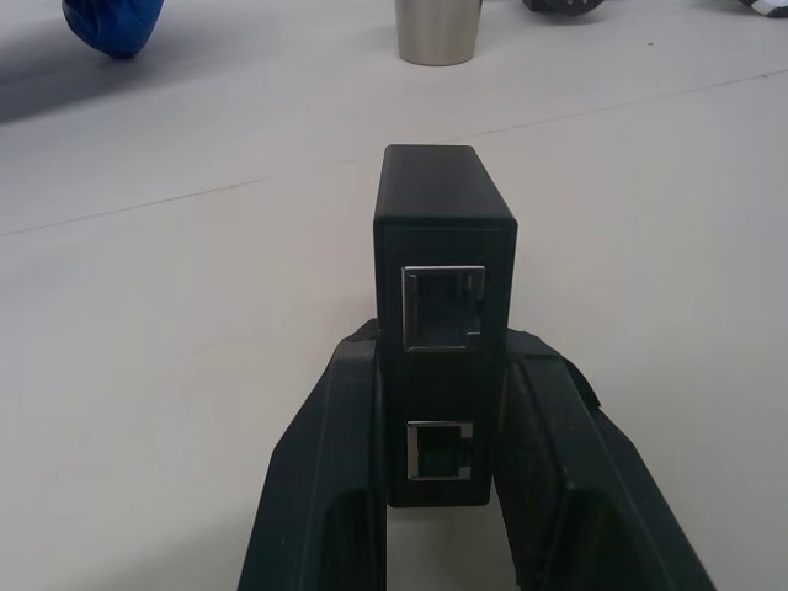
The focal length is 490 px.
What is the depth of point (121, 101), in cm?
27.8
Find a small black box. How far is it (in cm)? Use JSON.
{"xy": [445, 222], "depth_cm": 7.0}
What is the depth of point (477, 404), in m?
0.08
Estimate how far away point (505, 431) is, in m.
0.08
